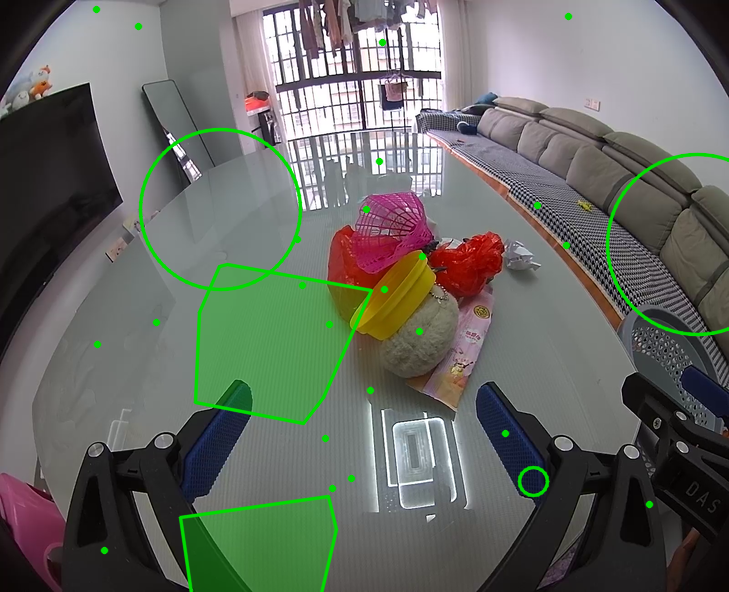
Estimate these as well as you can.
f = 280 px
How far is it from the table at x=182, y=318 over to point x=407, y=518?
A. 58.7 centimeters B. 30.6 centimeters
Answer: B
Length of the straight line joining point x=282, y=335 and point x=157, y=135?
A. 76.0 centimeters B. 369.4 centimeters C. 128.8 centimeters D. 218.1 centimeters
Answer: D
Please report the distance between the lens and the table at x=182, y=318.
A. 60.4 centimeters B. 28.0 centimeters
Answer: B
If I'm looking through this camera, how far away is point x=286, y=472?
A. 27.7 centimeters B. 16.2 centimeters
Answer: B
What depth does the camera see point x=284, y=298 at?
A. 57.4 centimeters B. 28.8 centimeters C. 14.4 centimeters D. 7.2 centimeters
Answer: B
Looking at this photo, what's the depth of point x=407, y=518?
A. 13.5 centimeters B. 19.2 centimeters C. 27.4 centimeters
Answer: A
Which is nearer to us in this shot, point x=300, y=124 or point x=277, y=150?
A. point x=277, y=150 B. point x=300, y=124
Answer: A
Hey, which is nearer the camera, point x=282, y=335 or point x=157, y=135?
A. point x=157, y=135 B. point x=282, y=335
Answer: B
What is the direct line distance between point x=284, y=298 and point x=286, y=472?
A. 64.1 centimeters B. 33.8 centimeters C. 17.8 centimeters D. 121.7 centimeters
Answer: C
